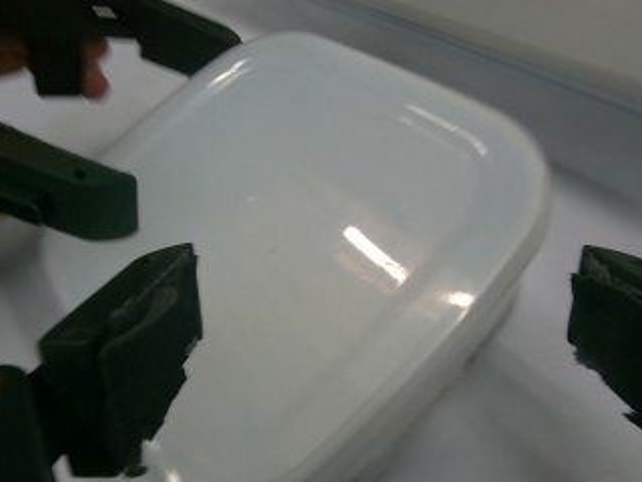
1. Which is nearer to the camera, would you say: point x=33, y=107 or point x=578, y=35?
point x=578, y=35
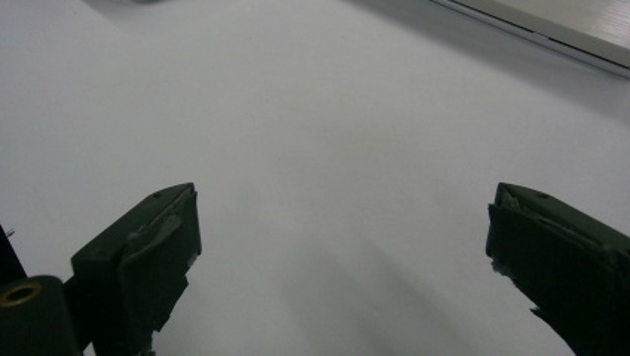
2. Which is nearer to the camera, would you say: point x=568, y=67 or point x=177, y=313?
point x=177, y=313
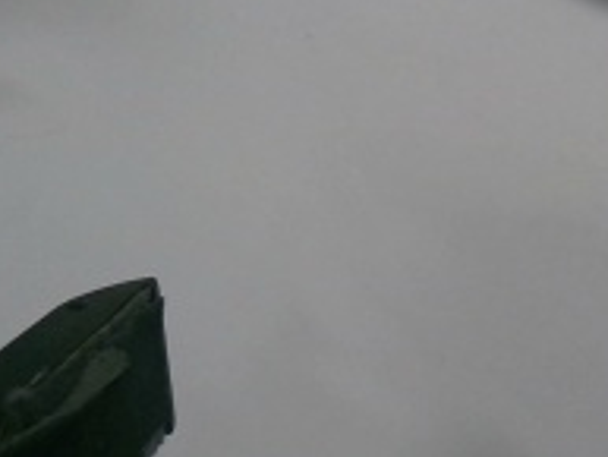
3. Which is nearer to the camera, would you say: point x=281, y=228 or point x=319, y=414?
point x=319, y=414
